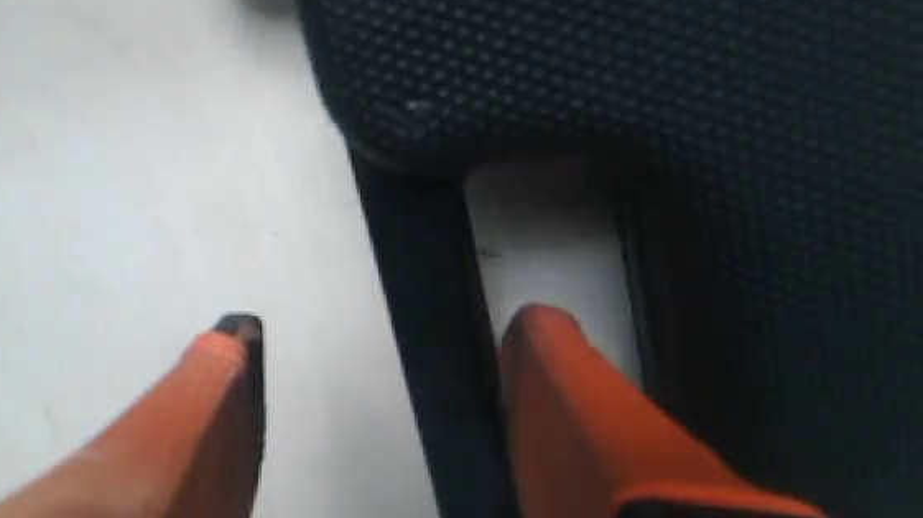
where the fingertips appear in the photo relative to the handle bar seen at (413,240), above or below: below
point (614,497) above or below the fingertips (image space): below
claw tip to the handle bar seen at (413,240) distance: 2.0 cm
